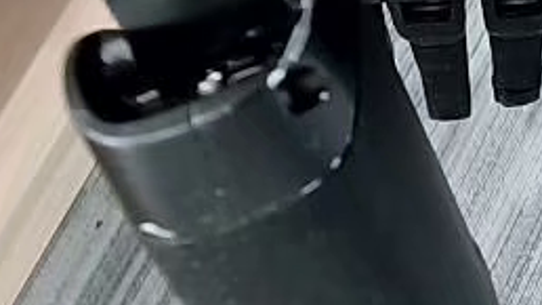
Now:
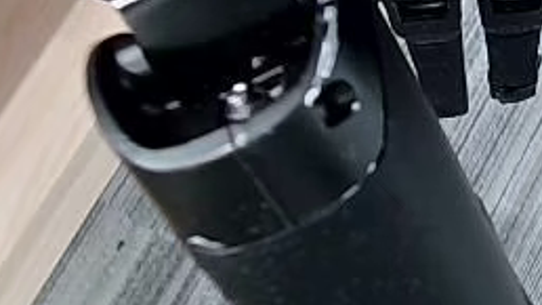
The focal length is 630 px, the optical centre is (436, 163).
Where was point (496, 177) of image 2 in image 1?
hidden
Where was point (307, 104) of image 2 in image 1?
moved
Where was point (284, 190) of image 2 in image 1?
on the gripper
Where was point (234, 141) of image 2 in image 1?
moved
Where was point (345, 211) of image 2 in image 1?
on the gripper
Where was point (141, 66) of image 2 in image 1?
on the gripper
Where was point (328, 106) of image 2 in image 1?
on the gripper
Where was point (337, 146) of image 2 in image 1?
on the gripper
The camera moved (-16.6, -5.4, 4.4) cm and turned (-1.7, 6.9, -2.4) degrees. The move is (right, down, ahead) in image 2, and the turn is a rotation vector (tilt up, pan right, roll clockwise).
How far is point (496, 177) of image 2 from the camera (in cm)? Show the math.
Match in image 1: hidden, so can't triangulate
Estimated depth ≈ 62.6 cm
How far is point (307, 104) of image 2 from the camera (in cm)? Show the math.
Match in image 1: it moved, so can't triangulate
Estimated depth ≈ 5.8 cm
